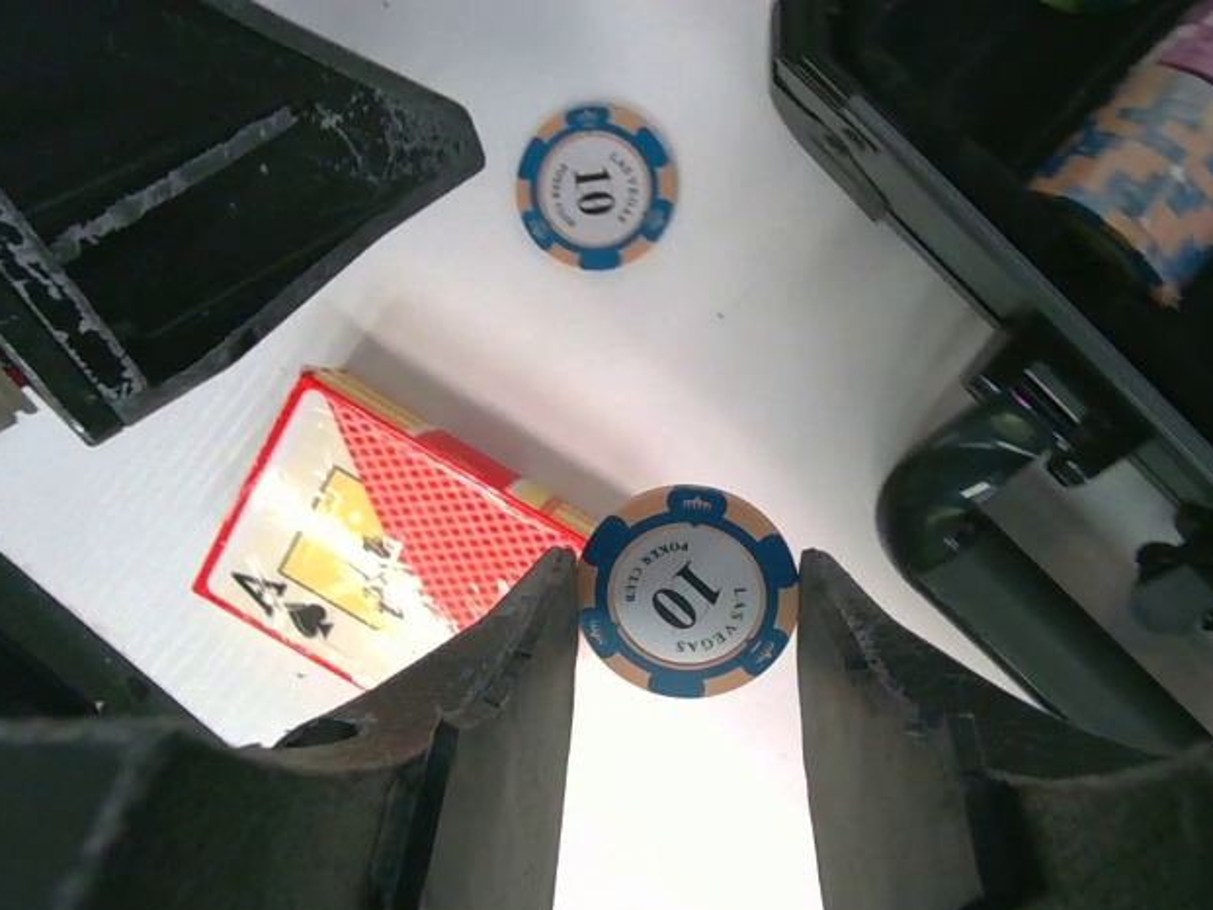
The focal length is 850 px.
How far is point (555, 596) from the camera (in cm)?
11.7
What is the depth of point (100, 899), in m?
0.030
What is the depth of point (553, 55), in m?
0.208
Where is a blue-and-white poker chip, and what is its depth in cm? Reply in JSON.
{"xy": [598, 166], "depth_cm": 21.0}
